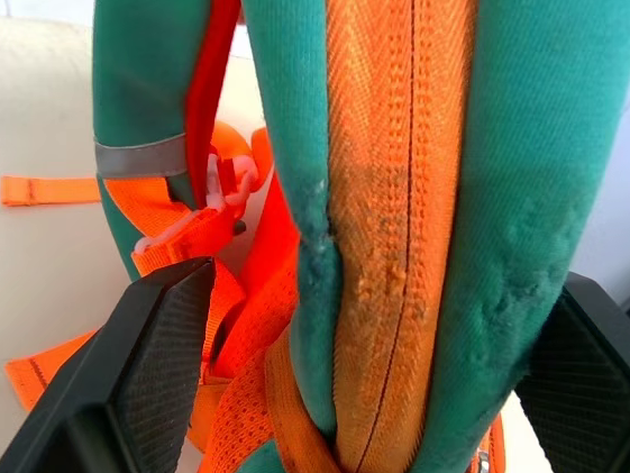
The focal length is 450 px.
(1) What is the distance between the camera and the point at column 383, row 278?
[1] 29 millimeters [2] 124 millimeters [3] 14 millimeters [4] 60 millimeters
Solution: [4]
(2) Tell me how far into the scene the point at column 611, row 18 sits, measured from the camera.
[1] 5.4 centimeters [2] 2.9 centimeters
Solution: [1]
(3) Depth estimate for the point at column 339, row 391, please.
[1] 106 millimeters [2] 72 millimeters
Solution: [2]
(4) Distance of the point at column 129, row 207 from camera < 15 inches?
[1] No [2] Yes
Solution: [2]
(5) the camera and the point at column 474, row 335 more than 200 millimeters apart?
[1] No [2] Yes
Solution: [1]
